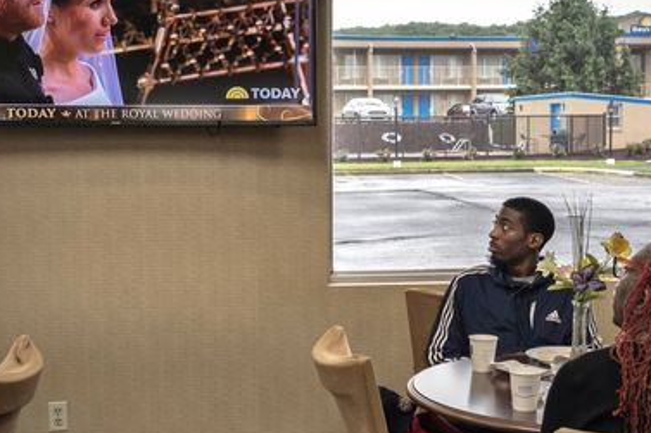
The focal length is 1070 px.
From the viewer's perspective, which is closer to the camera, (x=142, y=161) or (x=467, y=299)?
(x=467, y=299)

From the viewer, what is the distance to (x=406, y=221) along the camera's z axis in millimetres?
4525

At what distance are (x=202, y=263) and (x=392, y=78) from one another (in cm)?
112

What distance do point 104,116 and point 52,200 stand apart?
0.42 m

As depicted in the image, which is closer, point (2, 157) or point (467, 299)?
point (467, 299)

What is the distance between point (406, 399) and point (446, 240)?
119 cm

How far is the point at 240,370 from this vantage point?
14.2ft

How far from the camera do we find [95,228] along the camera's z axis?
13.9 feet

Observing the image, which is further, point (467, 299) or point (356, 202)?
point (356, 202)

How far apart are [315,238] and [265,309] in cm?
35

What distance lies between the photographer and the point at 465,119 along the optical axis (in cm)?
460

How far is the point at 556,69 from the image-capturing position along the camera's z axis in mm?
4564

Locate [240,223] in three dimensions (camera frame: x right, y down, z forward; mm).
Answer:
(-339, 28, 4285)

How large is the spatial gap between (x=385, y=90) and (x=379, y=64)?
4.5 inches

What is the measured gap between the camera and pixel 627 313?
6.67 feet

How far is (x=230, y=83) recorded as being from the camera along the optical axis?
415 centimetres

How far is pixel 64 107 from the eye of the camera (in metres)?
4.09

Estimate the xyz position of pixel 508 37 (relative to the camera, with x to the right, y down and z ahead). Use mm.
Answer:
(782, -767, 4546)

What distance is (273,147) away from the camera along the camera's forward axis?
4279 mm

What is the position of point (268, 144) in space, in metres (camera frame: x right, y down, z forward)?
(-0.23, -0.29, 4.28)

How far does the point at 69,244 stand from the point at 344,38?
1.39 metres
